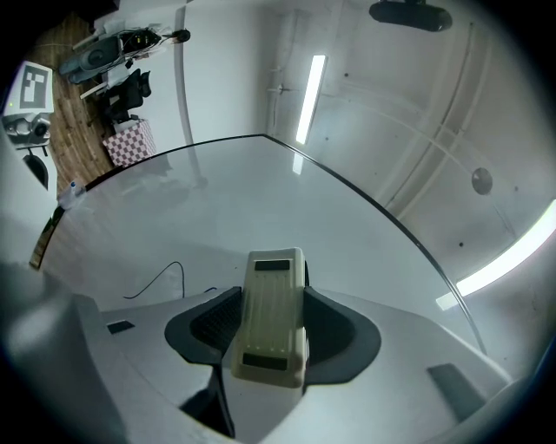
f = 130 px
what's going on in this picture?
a gripper with black fingers holds a pale cream rectangular object up against a big shiny white surface, with a wood floor and some clutter off to the upper left.
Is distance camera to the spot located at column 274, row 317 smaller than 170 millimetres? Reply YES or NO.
YES
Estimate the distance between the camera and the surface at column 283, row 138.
2762 millimetres
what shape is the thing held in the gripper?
a rounded rectangle
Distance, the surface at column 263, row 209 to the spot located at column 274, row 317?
152 millimetres
